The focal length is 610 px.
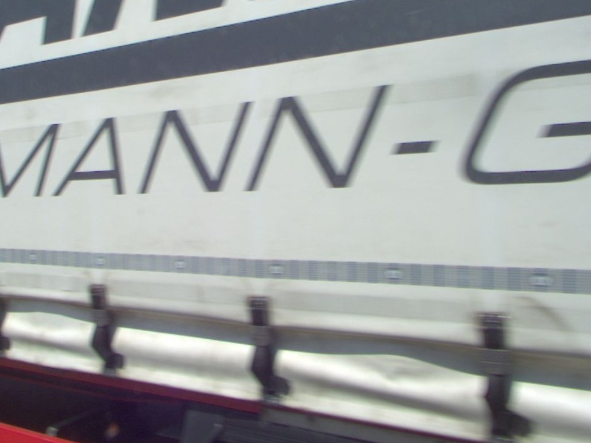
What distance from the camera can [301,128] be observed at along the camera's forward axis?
1.63m

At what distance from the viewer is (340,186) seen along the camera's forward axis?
161 centimetres

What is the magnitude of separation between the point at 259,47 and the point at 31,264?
1092 mm

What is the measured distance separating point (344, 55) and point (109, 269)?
3.10 ft

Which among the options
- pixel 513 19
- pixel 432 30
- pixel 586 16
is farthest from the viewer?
pixel 513 19

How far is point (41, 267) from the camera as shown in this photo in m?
2.00

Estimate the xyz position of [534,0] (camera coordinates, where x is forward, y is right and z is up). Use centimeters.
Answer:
(129, 47, 43)

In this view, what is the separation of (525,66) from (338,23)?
0.44 meters

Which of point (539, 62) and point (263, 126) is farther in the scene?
point (263, 126)

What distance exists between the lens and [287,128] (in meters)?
1.67

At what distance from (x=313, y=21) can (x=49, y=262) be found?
3.87 feet

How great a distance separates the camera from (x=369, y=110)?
159 centimetres

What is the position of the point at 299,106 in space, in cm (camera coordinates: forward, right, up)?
(157, 1, 28)

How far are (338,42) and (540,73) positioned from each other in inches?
18.0

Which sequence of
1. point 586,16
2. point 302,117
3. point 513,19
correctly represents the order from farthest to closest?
point 302,117 > point 513,19 > point 586,16

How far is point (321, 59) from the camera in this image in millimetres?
1530

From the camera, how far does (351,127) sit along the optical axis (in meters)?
1.49

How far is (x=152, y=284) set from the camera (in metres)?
1.89

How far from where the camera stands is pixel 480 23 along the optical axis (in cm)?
132

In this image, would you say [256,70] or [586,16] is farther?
[256,70]

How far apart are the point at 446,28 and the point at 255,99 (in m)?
0.51

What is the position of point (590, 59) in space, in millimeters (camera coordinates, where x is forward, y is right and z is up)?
(1222, 538, 291)

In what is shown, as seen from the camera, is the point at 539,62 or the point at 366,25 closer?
the point at 539,62
